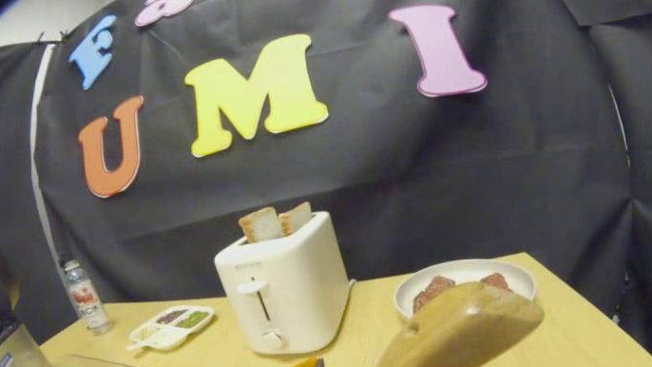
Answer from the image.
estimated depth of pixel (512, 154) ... 59 cm
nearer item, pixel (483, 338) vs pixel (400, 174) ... Pixel (483, 338)
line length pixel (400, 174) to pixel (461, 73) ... 31 cm
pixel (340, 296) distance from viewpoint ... 43 cm
